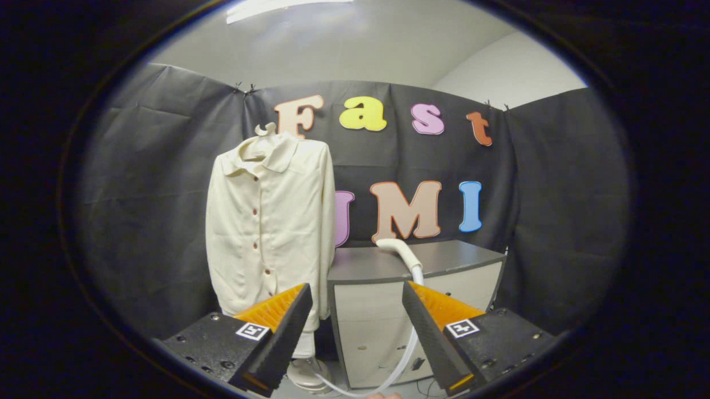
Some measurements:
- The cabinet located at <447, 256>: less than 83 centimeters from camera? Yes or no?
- Yes
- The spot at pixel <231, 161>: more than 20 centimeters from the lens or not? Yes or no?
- Yes
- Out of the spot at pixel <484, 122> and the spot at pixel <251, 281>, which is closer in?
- The spot at pixel <251, 281>
